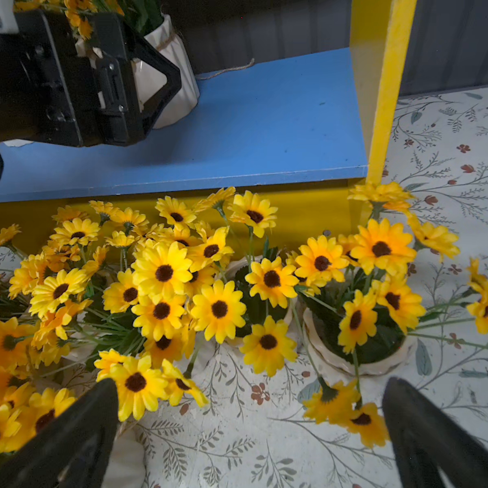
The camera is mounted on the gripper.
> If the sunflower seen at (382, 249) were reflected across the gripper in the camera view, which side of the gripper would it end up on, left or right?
Left.
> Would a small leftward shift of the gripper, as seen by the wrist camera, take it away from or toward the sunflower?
Away from.
